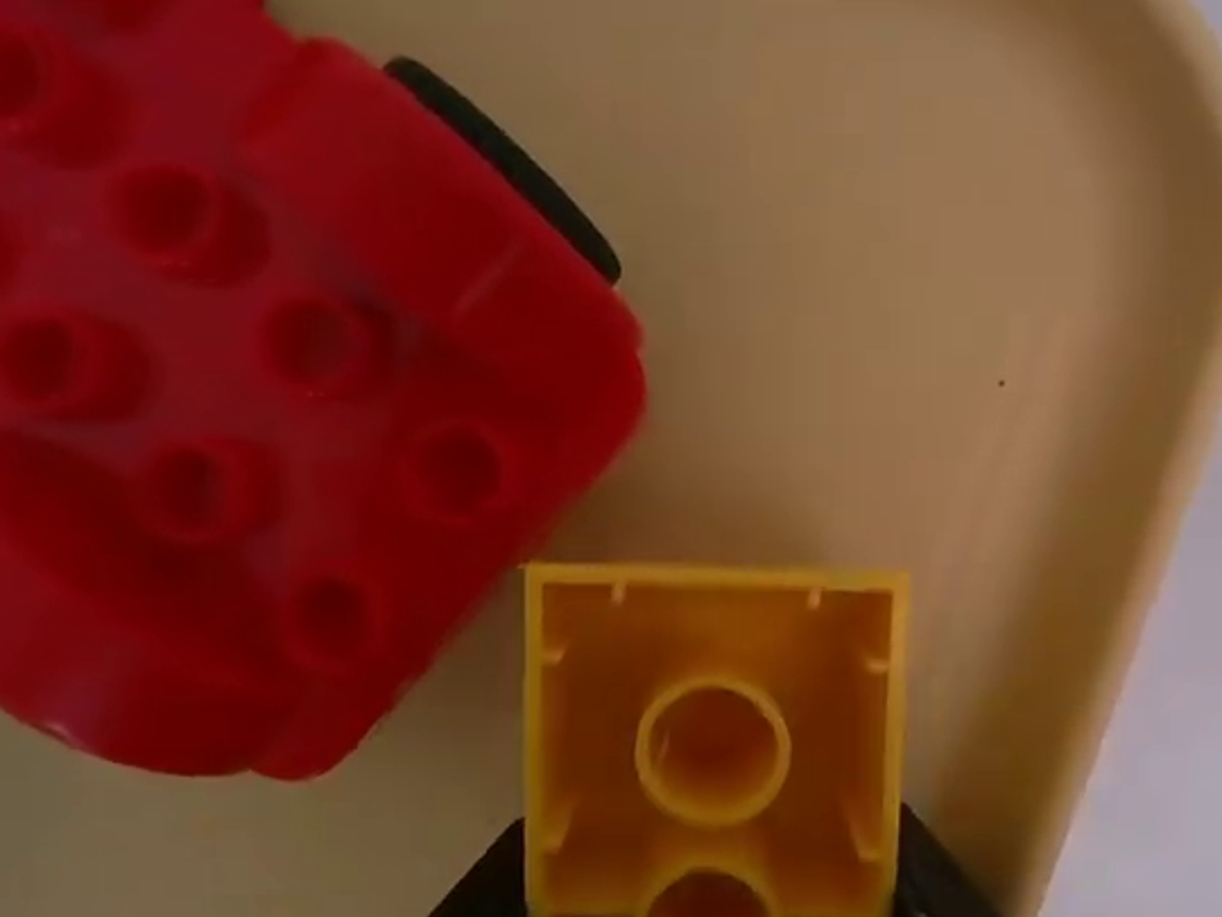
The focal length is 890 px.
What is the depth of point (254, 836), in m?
0.100
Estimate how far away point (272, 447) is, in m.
0.072
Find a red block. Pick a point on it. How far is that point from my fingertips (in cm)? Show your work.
Where the fingertips would meet: pixel (707, 861), depth ~ 9.5 cm
Red block: pixel (293, 374), depth ~ 7.1 cm
Forward = object depth - fingertip depth = 7.1 - 9.5 = -2.4 cm
Right of the fingertips ~ -3.3 cm
Down from the fingertips ~ -4.8 cm
Distance = sqrt(forward**2 + right**2 + down**2) = sqrt((-2.4)**2 + (-3.3)**2 + (-4.8)**2) = 6.3 cm
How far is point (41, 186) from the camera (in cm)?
7.2
